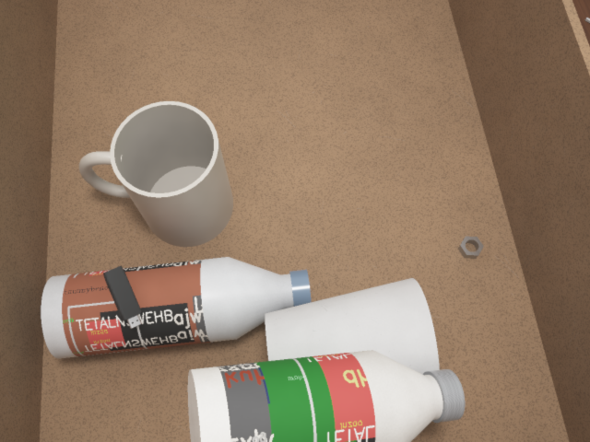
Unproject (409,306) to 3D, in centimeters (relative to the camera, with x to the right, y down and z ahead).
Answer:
(7.4, 5.5, 39.2)

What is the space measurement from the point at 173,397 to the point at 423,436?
0.188m

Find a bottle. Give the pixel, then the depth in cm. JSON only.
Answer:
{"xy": [165, 306], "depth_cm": 41.8}

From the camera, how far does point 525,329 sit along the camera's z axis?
1.547 feet

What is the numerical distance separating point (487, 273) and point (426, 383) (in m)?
0.167

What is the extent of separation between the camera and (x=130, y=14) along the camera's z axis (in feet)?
1.943

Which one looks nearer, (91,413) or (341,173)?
(91,413)

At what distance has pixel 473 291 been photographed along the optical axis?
0.483 metres

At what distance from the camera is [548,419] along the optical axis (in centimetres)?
44.7

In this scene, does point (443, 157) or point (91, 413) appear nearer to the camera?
point (91, 413)

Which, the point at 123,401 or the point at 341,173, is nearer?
the point at 123,401

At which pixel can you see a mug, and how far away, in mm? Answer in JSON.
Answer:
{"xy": [166, 165], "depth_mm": 509}

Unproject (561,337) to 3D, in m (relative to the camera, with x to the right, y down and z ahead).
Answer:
(0.189, 0.083, 0.434)

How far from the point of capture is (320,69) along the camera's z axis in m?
0.564

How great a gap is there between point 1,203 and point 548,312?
1.337 feet

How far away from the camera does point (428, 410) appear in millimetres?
343

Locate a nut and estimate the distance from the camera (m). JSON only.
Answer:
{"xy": [473, 241], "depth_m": 0.493}

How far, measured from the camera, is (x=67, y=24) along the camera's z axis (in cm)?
58.9

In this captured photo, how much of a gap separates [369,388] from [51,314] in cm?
23.2

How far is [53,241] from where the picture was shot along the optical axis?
0.502m
